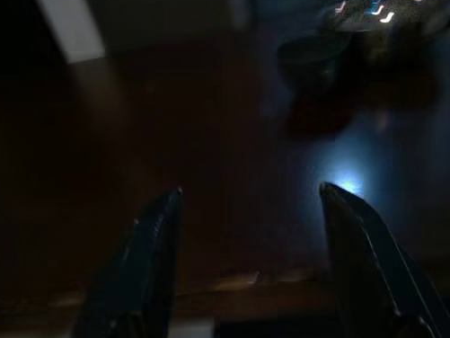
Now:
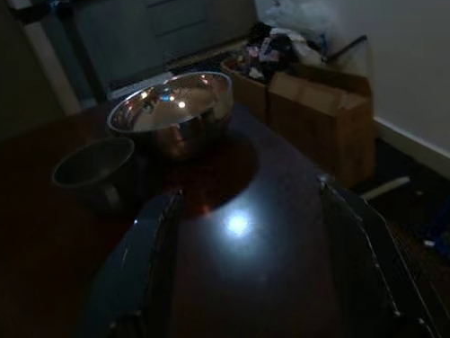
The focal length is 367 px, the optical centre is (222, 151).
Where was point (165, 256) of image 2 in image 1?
on the gripper
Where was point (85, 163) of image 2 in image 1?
[295, 51]
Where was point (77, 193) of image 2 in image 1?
[295, 69]
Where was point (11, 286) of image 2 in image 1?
[229, 131]
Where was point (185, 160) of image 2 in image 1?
[385, 68]
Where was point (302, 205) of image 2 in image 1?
out of view
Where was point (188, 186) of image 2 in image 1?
[388, 90]
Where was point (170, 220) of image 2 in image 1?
on the gripper
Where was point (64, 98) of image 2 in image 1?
[235, 13]
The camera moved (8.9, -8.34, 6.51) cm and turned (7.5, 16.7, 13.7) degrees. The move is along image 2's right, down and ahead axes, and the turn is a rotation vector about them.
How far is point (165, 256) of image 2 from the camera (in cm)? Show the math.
Match in image 1: it moves with the camera, so can't triangulate
Depth by eye ~ 8.6 cm
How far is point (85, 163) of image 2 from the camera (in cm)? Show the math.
Match in image 1: (295, 51)
Lens distortion: small
With the camera's turn undone = (295, 51) rotated by (-7.5, -16.7, -13.7) degrees = (168, 100)
Parallax in x = 168 - 85 = 83 px
Pixels from centre = 168 - 222 = -54 px
Depth = (focal length * move right - pixels from centre * move ahead) / parallax = (367 * 8.9 - (-54) * 6.51) / 83 = (3266.3 - (-351.54)) / 83 = 3617.84 / 83 = 43.6 cm
